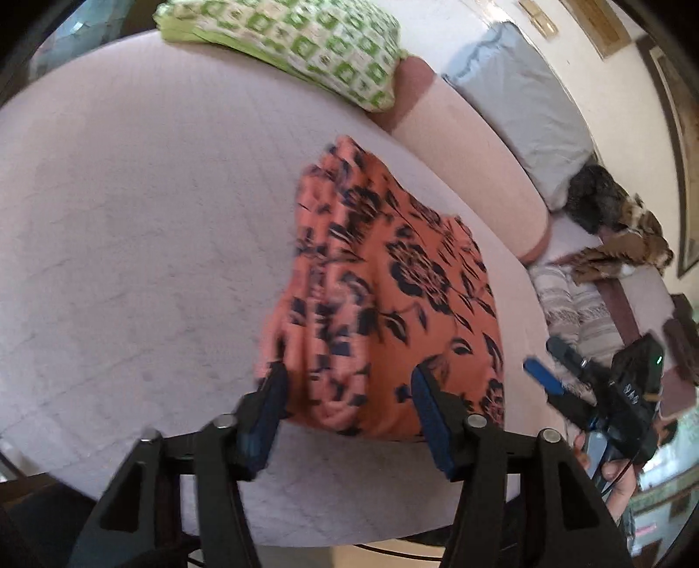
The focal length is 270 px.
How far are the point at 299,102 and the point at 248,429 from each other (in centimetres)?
46.5

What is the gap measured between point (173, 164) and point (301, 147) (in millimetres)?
167

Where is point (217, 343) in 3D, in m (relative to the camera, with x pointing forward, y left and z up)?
(0.149, 0.080, -0.026)

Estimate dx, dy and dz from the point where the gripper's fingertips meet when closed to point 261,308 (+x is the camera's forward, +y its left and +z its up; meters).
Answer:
(0.047, 0.060, 0.029)

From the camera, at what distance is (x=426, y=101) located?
480 millimetres

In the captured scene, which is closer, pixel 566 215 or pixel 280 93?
pixel 280 93

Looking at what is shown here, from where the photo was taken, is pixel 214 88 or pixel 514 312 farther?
pixel 514 312

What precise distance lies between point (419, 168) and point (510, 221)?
35.9cm

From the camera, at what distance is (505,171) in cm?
58.9

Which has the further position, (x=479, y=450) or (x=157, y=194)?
(x=157, y=194)

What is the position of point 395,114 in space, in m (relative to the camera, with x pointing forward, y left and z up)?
(0.499, -0.107, 0.423)

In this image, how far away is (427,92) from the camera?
0.469m

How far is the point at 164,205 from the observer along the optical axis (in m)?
0.158

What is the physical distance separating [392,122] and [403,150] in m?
0.075

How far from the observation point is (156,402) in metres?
0.112

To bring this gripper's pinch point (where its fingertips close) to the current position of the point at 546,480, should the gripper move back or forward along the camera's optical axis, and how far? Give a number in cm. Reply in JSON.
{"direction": "back", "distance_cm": 8.6}

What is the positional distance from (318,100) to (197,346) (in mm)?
477

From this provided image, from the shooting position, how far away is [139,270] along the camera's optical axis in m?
0.132

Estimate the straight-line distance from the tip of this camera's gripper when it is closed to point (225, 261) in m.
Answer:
0.116

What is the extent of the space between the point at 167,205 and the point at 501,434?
236 mm

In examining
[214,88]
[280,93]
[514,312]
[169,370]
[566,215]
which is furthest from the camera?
[566,215]

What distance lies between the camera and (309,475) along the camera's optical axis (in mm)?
149

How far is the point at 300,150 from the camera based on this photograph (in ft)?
0.941

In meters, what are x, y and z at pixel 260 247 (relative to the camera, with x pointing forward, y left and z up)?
(0.198, 0.068, 0.041)

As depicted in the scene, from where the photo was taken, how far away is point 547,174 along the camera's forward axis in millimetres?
625

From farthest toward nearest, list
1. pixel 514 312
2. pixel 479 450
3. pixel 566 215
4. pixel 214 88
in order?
pixel 566 215, pixel 514 312, pixel 214 88, pixel 479 450

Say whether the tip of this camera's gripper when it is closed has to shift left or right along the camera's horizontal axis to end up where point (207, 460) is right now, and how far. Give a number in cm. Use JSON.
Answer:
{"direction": "left", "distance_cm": 3.8}
